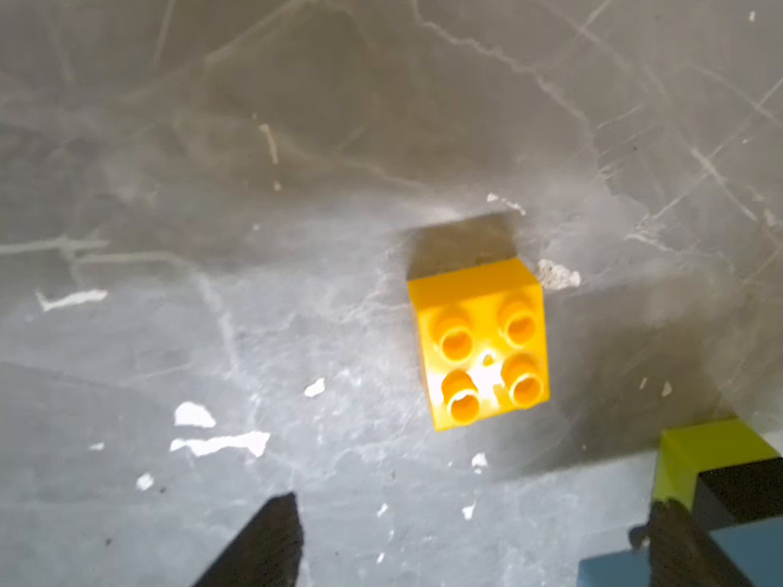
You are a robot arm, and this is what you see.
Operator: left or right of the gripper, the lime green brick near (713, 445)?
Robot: right
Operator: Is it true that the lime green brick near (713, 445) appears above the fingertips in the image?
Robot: yes
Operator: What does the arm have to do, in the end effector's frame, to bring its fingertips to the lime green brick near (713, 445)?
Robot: right: 8.1 centimetres / down: 4.8 centimetres / forward: 6.3 centimetres
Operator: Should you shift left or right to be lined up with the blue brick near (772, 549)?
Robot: right
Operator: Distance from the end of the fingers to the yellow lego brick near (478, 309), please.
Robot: 4.7 centimetres
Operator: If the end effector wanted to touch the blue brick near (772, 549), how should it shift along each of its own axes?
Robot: right: 7.8 centimetres / down: 4.1 centimetres / forward: 2.5 centimetres
